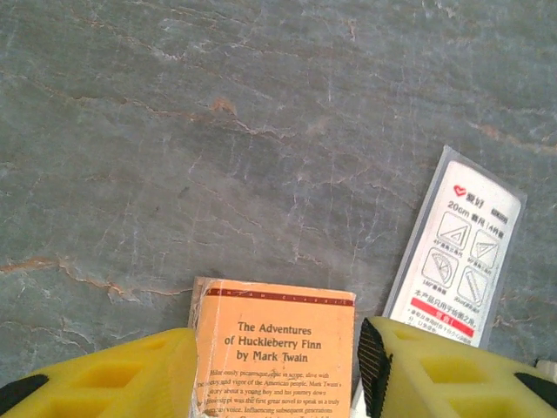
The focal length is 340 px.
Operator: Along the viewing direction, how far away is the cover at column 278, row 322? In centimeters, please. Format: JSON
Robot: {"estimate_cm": 20.8}
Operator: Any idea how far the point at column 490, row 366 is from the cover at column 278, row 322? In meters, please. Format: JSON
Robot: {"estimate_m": 0.154}
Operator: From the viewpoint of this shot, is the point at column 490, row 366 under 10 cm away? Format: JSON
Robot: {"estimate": true}
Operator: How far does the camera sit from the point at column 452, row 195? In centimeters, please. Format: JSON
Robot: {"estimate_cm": 28.1}
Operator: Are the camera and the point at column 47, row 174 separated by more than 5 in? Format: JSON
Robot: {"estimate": true}
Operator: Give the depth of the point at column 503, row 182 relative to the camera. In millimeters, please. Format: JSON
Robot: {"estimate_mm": 296}
